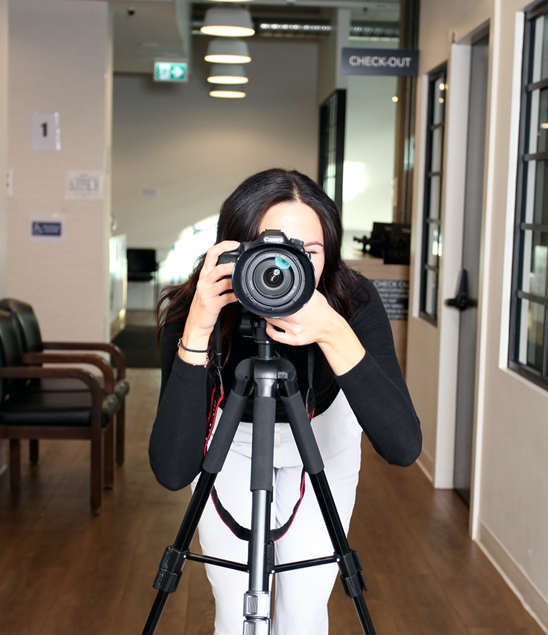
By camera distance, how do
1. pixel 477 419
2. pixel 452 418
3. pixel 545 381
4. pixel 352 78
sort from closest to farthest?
pixel 545 381
pixel 477 419
pixel 452 418
pixel 352 78

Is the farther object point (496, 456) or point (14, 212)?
point (14, 212)

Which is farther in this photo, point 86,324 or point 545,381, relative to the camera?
point 86,324

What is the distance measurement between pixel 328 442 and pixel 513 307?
1.33 metres

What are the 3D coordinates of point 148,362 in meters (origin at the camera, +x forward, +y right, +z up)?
(6.23, -1.12, -0.40)

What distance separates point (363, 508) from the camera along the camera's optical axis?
10.3ft

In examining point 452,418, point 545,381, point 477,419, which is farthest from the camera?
point 452,418

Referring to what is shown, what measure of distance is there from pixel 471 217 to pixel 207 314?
237cm

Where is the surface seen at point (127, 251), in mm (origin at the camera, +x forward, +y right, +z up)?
(9156, -1922, 869)

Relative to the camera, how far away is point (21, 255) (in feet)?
17.0

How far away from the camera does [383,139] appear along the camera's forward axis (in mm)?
9352

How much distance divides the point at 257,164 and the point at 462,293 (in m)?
6.66

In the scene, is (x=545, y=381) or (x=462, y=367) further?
(x=462, y=367)

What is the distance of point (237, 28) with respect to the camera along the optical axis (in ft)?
16.8

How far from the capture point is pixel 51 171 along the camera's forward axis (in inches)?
200

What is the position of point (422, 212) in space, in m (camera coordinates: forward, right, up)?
(3.84, 0.82, 0.58)

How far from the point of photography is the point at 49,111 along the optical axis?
5.02 m

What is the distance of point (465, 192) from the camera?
10.7 feet

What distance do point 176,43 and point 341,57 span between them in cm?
303

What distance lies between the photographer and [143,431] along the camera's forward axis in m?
4.20

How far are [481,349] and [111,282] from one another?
3881 mm

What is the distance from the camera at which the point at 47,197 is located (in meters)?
5.09

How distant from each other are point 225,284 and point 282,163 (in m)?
8.33
